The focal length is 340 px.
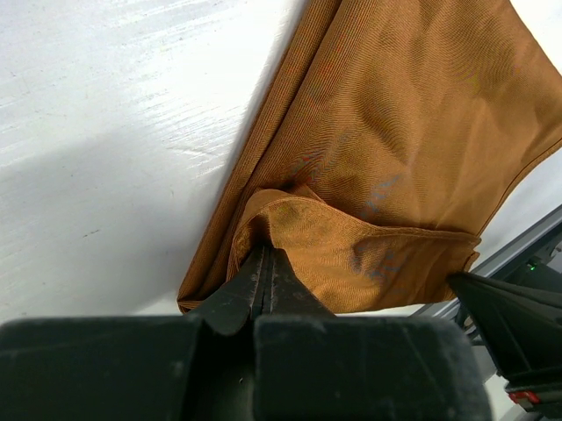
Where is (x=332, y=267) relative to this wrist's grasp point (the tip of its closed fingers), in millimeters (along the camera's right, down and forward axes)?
(33, 12, 39)

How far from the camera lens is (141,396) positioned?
2.9 centimetres

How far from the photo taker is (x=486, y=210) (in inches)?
10.51

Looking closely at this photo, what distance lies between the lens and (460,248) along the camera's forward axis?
270 millimetres

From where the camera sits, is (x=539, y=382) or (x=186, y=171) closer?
(x=186, y=171)

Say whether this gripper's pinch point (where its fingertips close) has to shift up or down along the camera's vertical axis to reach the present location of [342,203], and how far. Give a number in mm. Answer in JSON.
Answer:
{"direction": "up", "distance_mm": 22}

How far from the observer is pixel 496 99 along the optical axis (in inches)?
7.43

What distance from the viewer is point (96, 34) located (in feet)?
0.266

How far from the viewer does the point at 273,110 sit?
116 mm

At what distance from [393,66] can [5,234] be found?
0.140m

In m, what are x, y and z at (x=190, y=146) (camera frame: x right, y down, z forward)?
(-0.030, -0.022, 0.110)

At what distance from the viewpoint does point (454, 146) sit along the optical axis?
192mm

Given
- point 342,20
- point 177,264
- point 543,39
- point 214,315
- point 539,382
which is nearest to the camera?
point 214,315

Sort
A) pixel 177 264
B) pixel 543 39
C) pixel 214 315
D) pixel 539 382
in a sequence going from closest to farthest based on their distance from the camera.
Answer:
pixel 214 315 → pixel 177 264 → pixel 543 39 → pixel 539 382

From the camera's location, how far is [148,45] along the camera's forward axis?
8.8 cm

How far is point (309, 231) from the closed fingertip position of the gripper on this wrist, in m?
0.021

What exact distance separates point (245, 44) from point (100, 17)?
0.127 ft

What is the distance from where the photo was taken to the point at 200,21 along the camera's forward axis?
92 mm

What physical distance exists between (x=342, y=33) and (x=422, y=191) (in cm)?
11.5

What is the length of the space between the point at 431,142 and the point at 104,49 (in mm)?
154

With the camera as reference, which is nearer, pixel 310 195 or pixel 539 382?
pixel 310 195

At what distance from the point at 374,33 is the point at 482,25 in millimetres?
66

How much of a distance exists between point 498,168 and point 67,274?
10.24 inches

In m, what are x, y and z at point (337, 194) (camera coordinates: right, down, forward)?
(0.025, -0.010, 0.158)

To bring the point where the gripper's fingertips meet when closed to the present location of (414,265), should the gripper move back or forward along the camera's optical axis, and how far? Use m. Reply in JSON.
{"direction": "forward", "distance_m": 0.097}

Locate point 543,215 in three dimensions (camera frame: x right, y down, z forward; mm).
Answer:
(289, 0, 377)
